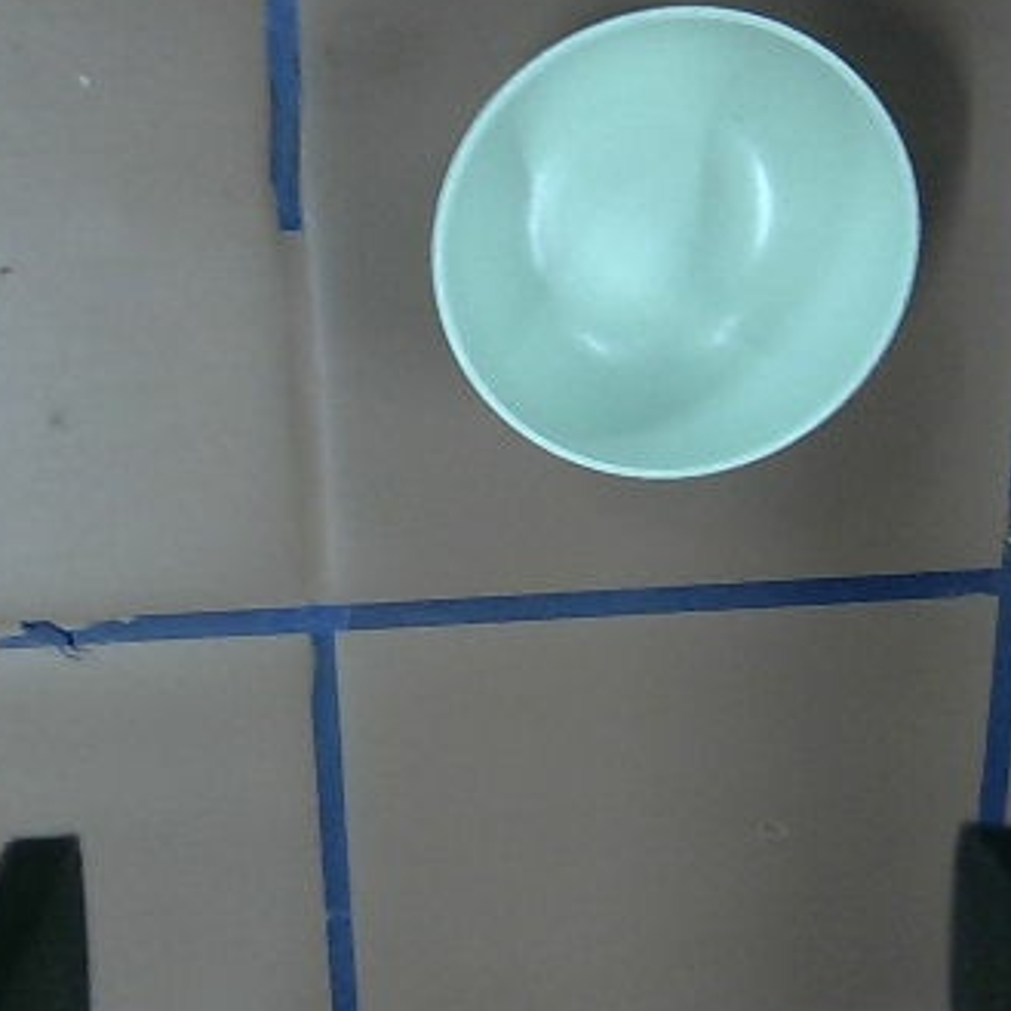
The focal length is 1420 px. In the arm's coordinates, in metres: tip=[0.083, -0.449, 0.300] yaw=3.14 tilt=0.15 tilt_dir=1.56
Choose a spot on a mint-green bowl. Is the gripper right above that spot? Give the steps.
Mint-green bowl: pixel (677, 225)
Going straight down, the gripper lands at: (451, 341)
Gap right in the image ≈ 0.073 m
Gap up in the image ≈ 0.024 m
Image right, in the arm's axes = (cos(yaw), sin(yaw)) = (cos(3.14), sin(3.14)) = (-1.000, 0.002)
Image up, in the arm's axes = (-sin(yaw), cos(yaw)) = (-0.002, -1.000)
Move = gap right × image right + gap up × image up = 0.073 × (-1.000, 0.002) + 0.024 × (-0.002, -1.000) = (-0.073, -0.024) m
New position = tip + move = (0.083, -0.449) + (-0.073, -0.024) = (0.010, -0.473) m
Distance to move = √((-0.073)² + (-0.024)²) = 0.077 m
Lined up (within 0.02 m)? 0.077 ≥ 0.02, so no
